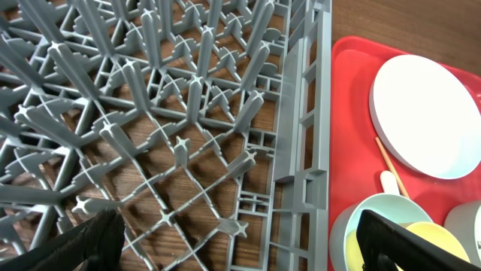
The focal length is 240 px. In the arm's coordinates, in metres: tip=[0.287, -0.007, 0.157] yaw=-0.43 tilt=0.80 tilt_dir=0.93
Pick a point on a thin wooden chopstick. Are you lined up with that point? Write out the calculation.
Thin wooden chopstick: pixel (388, 162)
Going straight down, the gripper lands at: (204, 219)
Gap right in the image ≈ 0.232 m
Gap up in the image ≈ 0.071 m
Image right, in the arm's axes = (cos(yaw), sin(yaw)) = (cos(-0.43), sin(-0.43)) = (0.909, -0.417)
Image up, in the arm's axes = (-sin(yaw), cos(yaw)) = (0.417, 0.909)
Move = gap right × image right + gap up × image up = 0.232 × (0.909, -0.417) + 0.071 × (0.417, 0.909) = (0.240, -0.032) m
New position = tip + move = (0.287, -0.007) + (0.240, -0.032) = (0.527, -0.039) m
Length of the move = √(0.240² + (-0.032)²) = 0.242 m
Lined up (within 0.02 m)? 0.242 ≥ 0.02, so no
